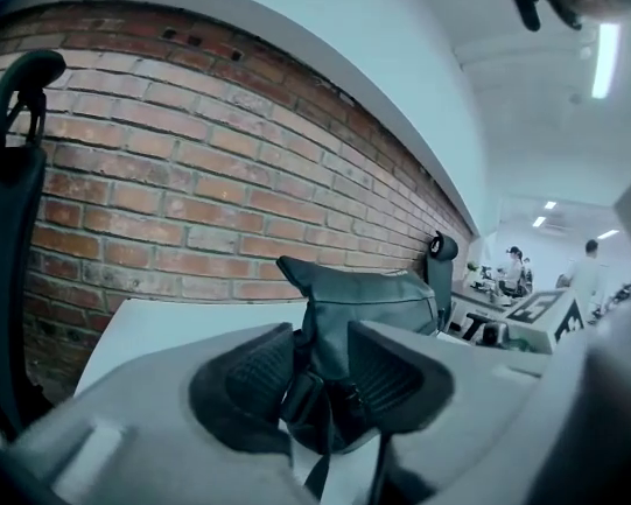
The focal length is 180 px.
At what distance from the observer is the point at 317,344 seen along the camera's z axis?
140mm

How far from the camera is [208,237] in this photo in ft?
1.208

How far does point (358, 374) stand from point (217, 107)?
0.515m

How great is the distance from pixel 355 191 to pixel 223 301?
0.527 m

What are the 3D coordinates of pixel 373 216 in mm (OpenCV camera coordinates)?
(230, -142, 663)

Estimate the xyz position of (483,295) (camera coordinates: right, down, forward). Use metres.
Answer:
(1.480, 0.413, 1.176)

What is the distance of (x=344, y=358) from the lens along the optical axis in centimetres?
14.0

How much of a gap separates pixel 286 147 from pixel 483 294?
1948 mm

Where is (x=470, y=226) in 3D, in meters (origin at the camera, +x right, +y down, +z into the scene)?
(1.804, -0.274, 1.617)

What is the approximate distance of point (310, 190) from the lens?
0.486 metres

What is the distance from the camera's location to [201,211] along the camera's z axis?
0.347 meters

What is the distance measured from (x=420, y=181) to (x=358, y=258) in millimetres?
602

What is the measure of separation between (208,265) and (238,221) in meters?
0.127

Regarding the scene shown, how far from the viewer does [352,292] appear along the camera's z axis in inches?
7.18

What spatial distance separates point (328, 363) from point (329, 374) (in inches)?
0.47

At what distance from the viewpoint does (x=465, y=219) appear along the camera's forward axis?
55.48 inches

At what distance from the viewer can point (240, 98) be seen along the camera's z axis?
1.044 feet

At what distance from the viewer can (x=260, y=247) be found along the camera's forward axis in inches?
17.46

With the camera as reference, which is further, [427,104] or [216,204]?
[427,104]

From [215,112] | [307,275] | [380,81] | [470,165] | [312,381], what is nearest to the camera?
[312,381]

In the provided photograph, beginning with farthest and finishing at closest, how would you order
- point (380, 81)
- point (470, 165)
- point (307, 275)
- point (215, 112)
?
point (470, 165)
point (380, 81)
point (215, 112)
point (307, 275)
